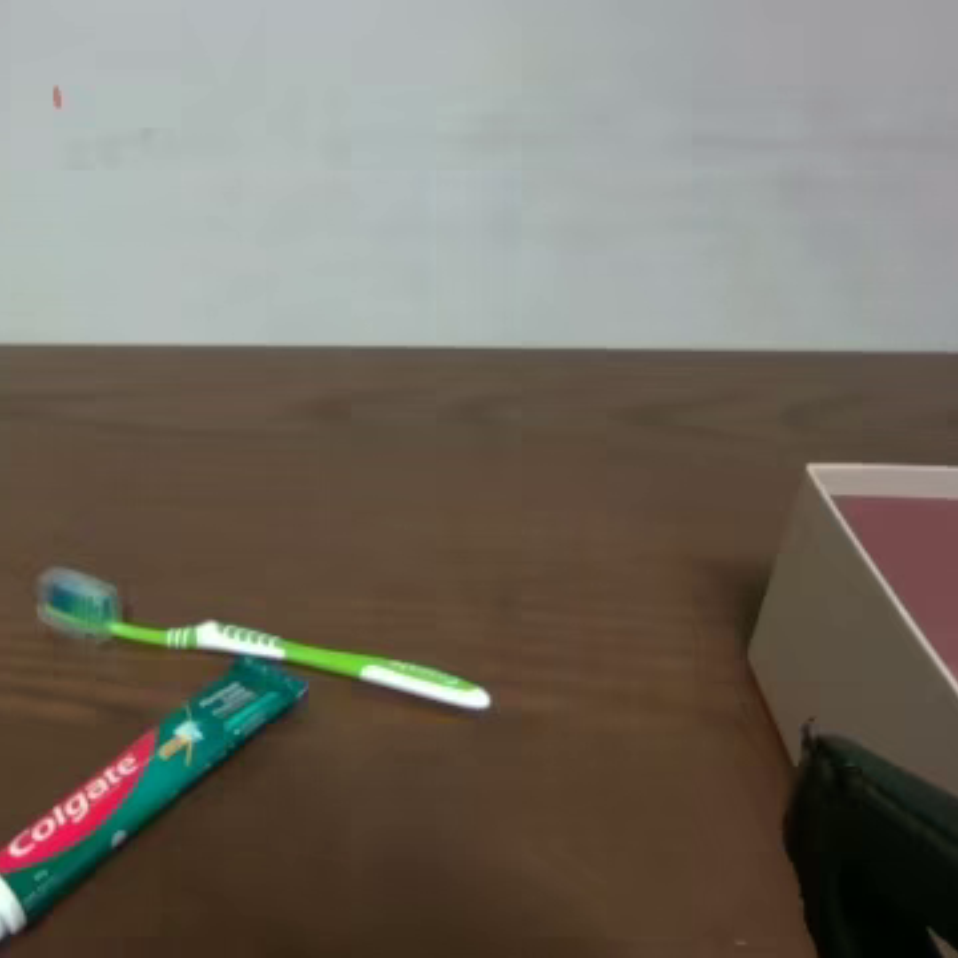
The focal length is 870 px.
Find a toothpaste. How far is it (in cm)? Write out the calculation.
Location: (46, 860)
Endpoints: (87, 782), (130, 833)
Span in the image = sqrt((130 - 87)^2 + (833 - 782)^2) = 67 px
Real span ≈ 2.1 cm
Depth = focal length * real span / span in the image = 870 * 2.1 / 67 = 27.3 cm
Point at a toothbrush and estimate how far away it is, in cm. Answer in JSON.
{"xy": [75, 597], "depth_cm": 35.6}
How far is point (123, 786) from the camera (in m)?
0.28
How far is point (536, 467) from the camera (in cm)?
47.9
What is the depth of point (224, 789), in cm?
29.7
